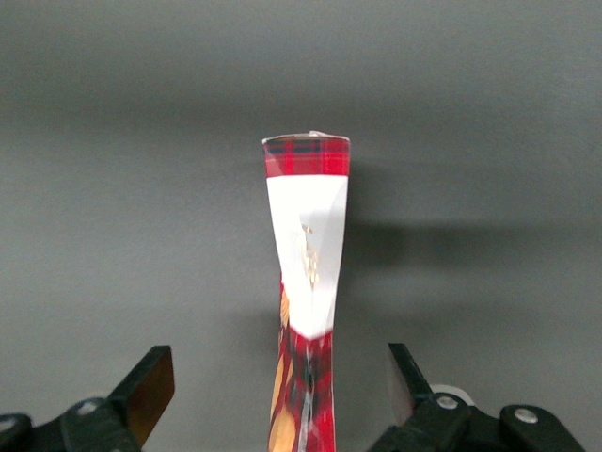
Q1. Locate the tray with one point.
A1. not visible

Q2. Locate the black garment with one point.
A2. not in the image

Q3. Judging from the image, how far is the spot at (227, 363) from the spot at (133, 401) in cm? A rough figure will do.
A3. 17 cm

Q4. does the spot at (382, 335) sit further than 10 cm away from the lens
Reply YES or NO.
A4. YES

